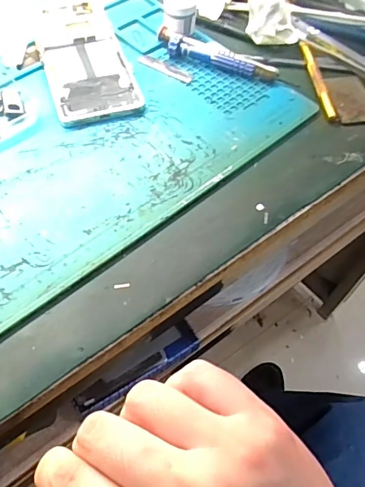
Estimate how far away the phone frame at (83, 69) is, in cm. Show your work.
Edge pixels: (62, 2), (98, 120)
Physical size across the line of sight ≈ 11.6 cm
Size in pixels = √((98 - 62)² + (120 - 2)²) = 123 px
Focal length ≈ 460 px
Depth = focal length · physical size / size in pixels = 460 · 11.6 / 123 = 43.4 cm
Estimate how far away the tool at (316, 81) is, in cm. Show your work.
Edge pixels: (301, 40), (333, 121)
Physical size across the line of sight ≈ 8.0 cm
Size in pixels = √((333 - 301)² + (121 - 40)²) = 87 px
Depth = focal length · physical size / size in pixels = 460 · 8.0 / 87 = 42.3 cm
